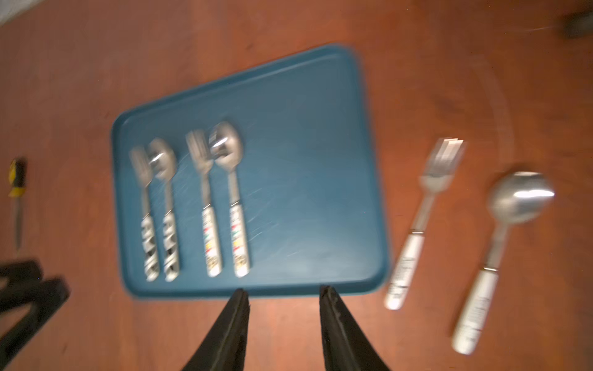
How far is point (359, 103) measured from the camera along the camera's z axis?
25.0cm

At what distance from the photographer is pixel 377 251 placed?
0.24 metres

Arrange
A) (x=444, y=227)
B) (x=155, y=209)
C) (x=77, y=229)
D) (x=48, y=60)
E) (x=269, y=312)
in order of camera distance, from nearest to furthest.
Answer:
(x=444, y=227) < (x=269, y=312) < (x=155, y=209) < (x=77, y=229) < (x=48, y=60)

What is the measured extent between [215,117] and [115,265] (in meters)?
0.27

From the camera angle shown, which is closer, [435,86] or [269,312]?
[435,86]

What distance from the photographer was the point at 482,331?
0.21m

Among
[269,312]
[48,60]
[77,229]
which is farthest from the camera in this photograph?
[48,60]

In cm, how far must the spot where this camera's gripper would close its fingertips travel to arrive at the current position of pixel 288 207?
16.9

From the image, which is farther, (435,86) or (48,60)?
(48,60)

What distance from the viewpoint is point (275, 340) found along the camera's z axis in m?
0.26

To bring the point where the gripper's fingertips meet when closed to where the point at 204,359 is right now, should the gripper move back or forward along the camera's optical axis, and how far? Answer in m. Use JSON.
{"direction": "back", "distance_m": 0.039}

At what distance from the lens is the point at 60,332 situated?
0.35 m

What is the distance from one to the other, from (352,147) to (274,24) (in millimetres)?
191

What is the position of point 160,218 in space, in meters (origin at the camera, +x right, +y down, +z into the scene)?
(-0.188, 0.048, 0.305)

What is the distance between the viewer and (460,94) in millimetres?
224

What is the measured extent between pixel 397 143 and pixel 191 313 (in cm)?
34.0

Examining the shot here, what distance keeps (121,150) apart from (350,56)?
1.199 feet

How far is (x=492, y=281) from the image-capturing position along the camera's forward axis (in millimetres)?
206

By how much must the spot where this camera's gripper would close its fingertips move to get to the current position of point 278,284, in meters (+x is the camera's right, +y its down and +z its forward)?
(-0.013, 0.068, 0.165)

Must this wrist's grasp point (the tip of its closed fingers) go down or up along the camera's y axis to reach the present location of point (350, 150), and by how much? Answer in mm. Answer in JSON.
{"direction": "up", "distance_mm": 87}

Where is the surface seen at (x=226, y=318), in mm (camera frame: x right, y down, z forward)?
(-22, 45, 74)

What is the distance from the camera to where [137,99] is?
335 millimetres

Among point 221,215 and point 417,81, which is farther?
point 221,215

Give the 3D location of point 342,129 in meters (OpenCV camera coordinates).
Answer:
(0.066, -0.061, 0.253)

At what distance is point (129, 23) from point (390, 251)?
0.51 m

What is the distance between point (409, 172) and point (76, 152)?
0.52 metres

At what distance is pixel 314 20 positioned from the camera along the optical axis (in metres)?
0.27
